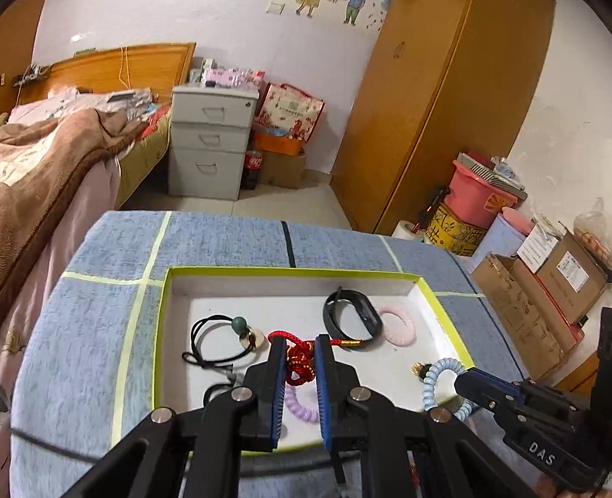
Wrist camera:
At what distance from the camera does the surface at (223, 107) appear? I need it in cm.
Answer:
101.0 cm
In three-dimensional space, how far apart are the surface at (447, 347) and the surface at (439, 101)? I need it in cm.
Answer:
95.1 cm
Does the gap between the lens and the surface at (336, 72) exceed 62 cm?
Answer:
Yep
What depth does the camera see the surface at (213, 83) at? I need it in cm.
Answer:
107.9 cm
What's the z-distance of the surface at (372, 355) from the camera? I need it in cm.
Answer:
22.5 cm
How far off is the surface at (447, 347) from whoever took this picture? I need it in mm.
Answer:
242 mm
